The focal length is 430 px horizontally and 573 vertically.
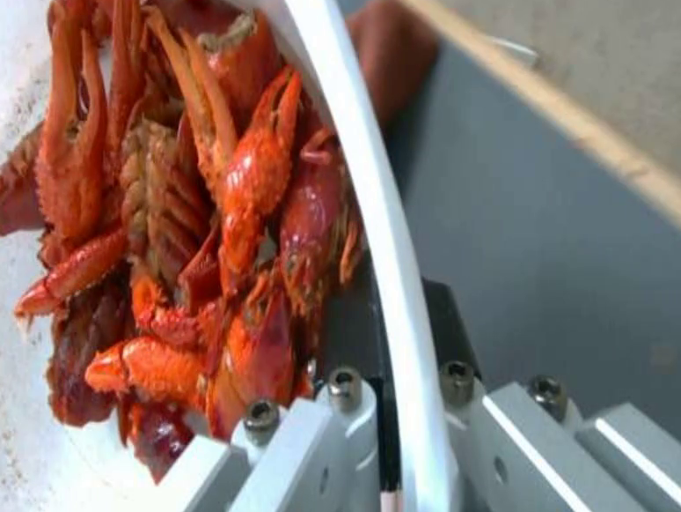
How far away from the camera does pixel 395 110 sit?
1.119 ft

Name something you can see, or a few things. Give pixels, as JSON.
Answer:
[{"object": "shrimp", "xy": [179, 215]}]

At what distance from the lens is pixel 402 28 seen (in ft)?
1.036

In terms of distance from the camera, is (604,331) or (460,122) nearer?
(604,331)

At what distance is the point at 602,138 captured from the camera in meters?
0.236

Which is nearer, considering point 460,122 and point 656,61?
point 460,122

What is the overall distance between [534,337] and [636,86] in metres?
0.842

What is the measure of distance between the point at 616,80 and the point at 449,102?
80.6 cm

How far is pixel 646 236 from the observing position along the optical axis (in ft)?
0.719

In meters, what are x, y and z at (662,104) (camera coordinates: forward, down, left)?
(0.841, -0.227, -0.643)

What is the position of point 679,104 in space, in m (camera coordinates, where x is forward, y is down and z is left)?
(0.818, -0.221, -0.658)

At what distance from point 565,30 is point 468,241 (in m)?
0.904

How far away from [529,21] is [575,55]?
0.147 metres

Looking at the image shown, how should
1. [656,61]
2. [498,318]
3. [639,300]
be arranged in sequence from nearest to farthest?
[639,300], [498,318], [656,61]

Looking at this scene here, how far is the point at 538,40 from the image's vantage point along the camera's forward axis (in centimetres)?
104.7

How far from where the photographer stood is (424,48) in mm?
326

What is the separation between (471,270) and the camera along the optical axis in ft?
0.985

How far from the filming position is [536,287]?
10.39 inches
